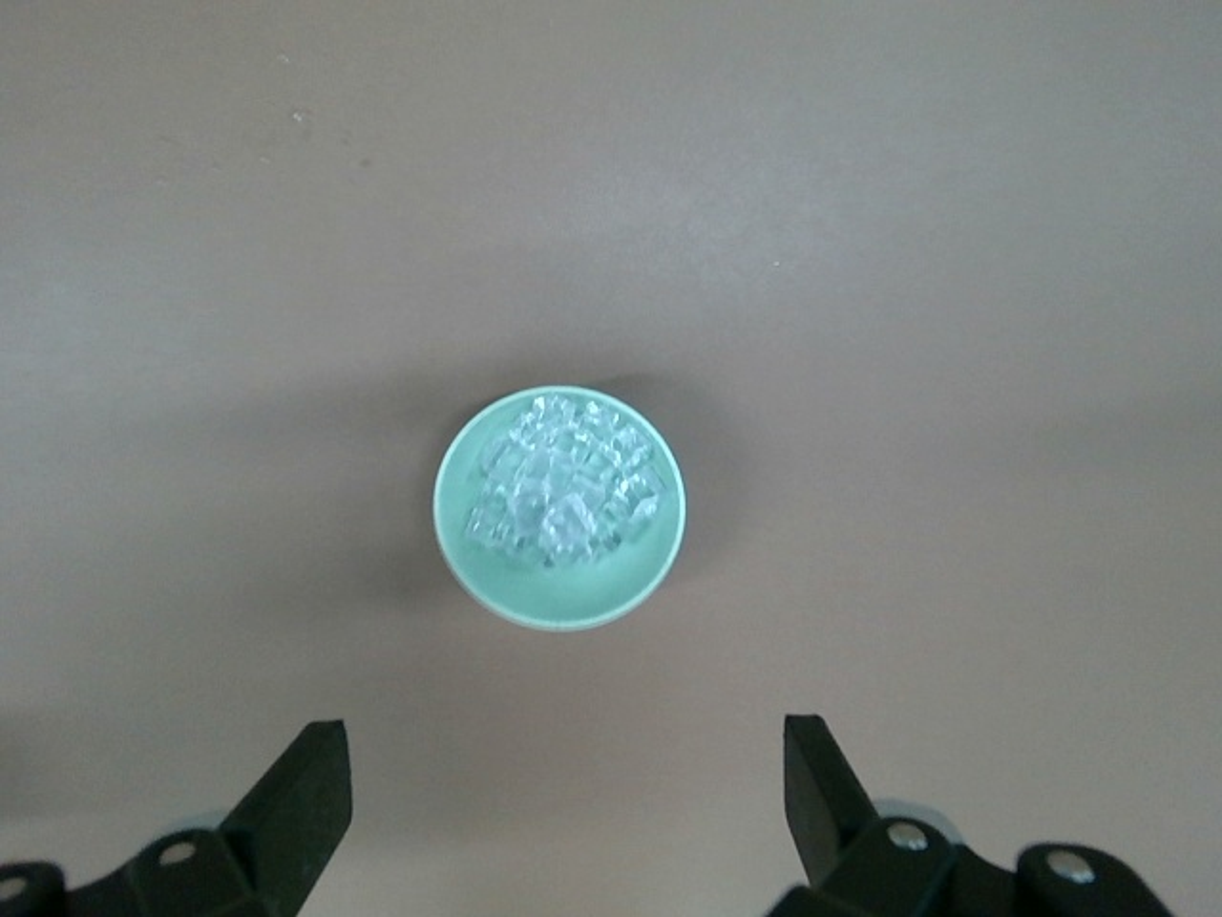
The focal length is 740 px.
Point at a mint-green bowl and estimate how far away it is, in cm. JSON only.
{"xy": [579, 597], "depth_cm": 42.2}
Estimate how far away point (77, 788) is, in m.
0.484
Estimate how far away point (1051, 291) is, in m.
0.418
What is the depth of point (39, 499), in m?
0.442
